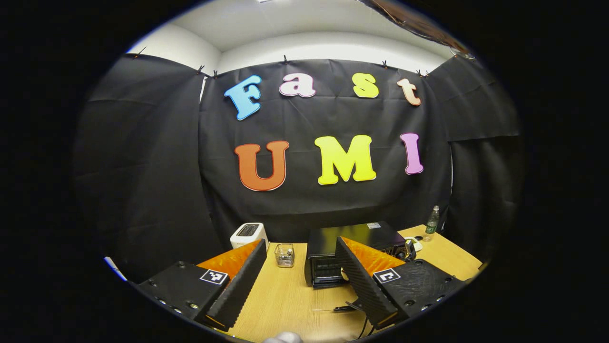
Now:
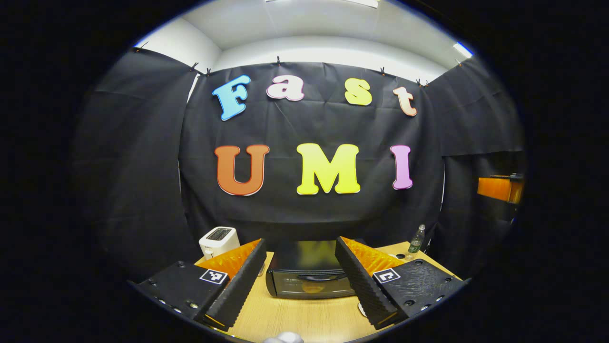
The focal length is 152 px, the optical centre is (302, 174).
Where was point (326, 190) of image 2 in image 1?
[345, 179]
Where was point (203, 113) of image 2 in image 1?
[218, 114]
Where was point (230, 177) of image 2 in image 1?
[253, 174]
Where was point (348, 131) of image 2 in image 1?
[360, 123]
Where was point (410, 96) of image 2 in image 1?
[413, 87]
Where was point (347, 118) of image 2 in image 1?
[358, 111]
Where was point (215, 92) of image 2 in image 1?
[227, 93]
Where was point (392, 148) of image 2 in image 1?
[401, 137]
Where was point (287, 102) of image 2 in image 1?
[300, 99]
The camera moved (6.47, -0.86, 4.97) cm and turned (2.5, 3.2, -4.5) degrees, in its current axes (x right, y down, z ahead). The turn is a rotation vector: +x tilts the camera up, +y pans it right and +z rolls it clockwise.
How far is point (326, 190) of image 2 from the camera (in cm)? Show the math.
In image 1: (345, 179)
Lens distortion: small
Corrected for the turn = (345, 179) rotated by (-2.5, -3.2, 4.5) degrees = (335, 189)
Disparity in x = 335 - 326 = 9 px, too small to triangulate
Depth by eye ≈ 74.6 cm
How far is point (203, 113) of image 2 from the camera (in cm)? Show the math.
In image 1: (218, 114)
Lens distortion: too large to triangulate
Depth by eye ≈ 70.7 cm
